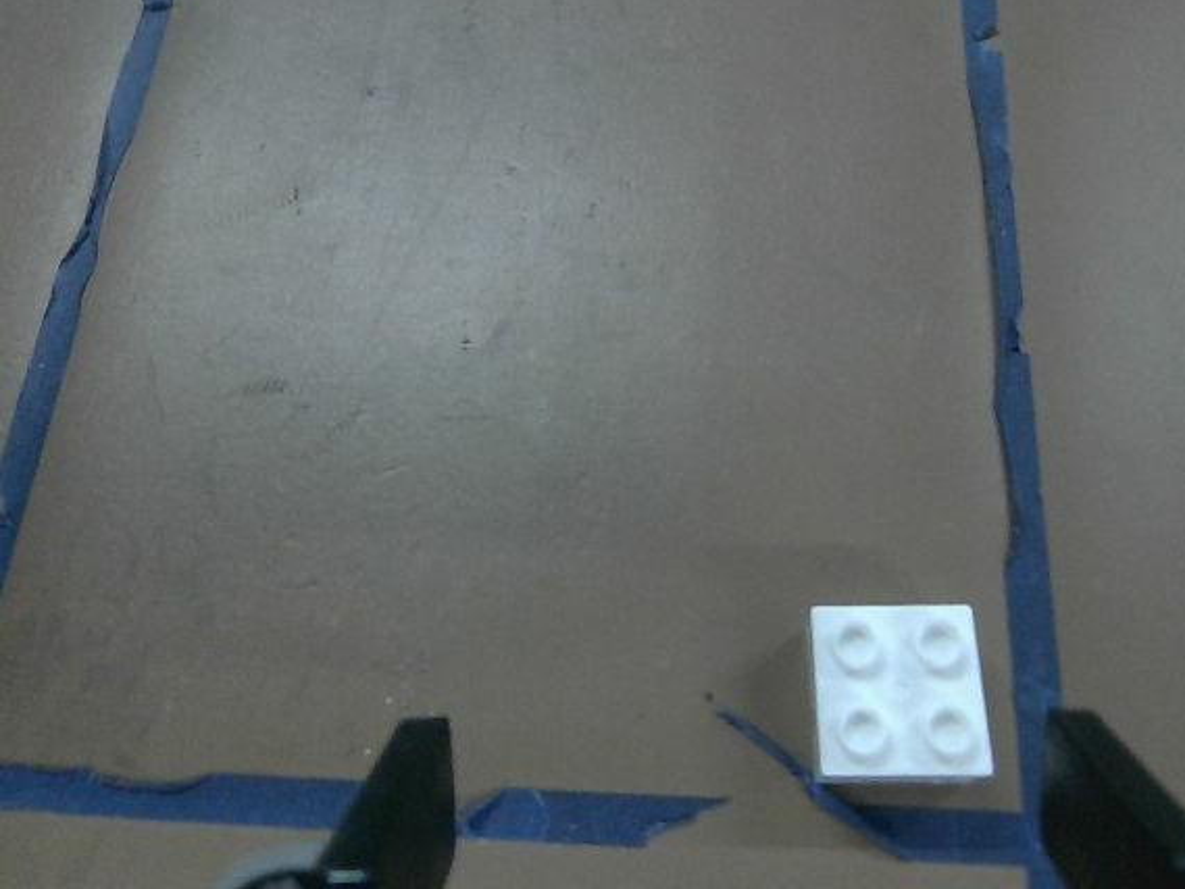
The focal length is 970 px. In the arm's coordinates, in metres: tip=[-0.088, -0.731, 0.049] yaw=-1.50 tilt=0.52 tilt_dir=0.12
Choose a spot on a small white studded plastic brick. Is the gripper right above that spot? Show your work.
Small white studded plastic brick: at (900, 700)
Going straight down, the gripper lands at: (736, 753)
Error right in the picture ≈ 0.031 m
Error up in the picture ≈ 0.008 m
Picture right, in the arm's axes = (cos(yaw), sin(yaw)) = (cos(-1.50), sin(-1.50)) = (0.071, -0.997)
Picture up, in the arm's axes = (-sin(yaw), cos(yaw)) = (0.997, 0.071)
Move = error right × picture right + error up × picture up = 0.031 × (0.071, -0.997) + 0.008 × (0.997, 0.071) = (0.010, -0.030) m
New position = tip + move = (-0.088, -0.731) + (0.010, -0.030) = (-0.078, -0.761) m
Length of the move = √(0.010² + (-0.030)²) = 0.032 m
Lined up (within 0.02 m)? 0.032 ≥ 0.02, so no
